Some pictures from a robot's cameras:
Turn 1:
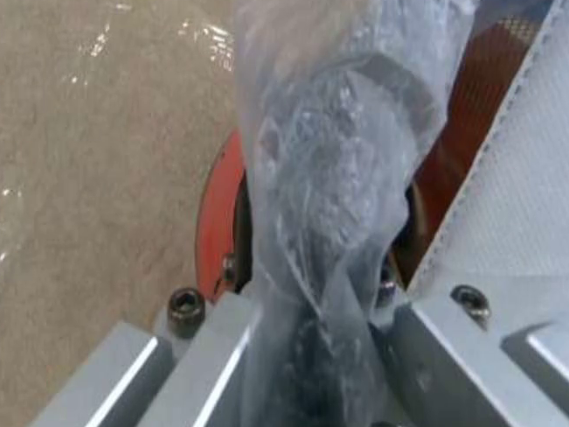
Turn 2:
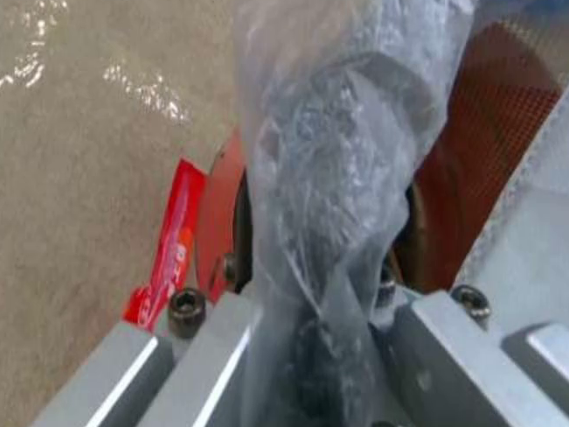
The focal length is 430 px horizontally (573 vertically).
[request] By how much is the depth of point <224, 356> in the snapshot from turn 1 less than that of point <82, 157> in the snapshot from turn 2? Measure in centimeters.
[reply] 35.4 centimeters
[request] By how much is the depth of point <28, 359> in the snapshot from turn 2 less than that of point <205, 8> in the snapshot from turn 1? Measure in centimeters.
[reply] 11.4 centimeters
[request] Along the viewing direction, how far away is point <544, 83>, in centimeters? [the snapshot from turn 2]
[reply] 13.0 centimeters
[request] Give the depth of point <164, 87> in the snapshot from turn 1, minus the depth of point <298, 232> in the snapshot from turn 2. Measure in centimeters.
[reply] 35.9 centimeters
